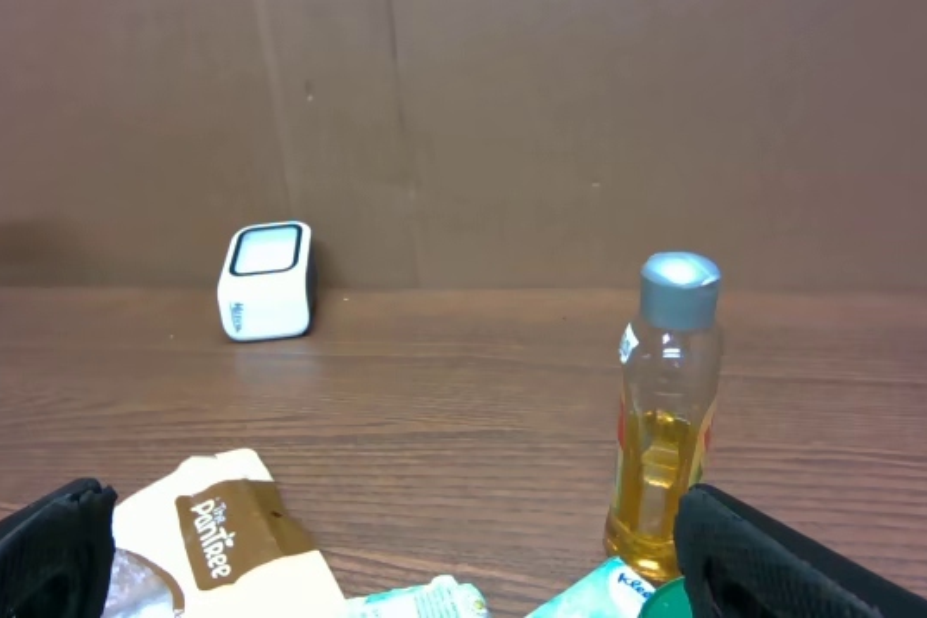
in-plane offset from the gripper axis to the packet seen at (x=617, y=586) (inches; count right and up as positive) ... [3.7, -5.9]
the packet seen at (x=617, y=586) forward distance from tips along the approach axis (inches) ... 4.1
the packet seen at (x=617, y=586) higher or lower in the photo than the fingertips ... lower
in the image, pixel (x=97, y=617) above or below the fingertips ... below
